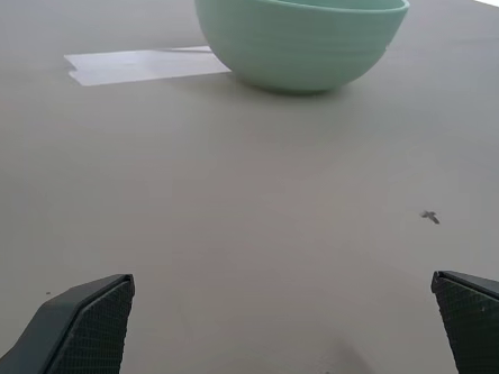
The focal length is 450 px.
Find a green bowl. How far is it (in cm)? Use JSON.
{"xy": [297, 29], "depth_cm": 25.0}
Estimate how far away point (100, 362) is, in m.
0.081
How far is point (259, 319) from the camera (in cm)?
14.1
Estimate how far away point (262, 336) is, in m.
0.136
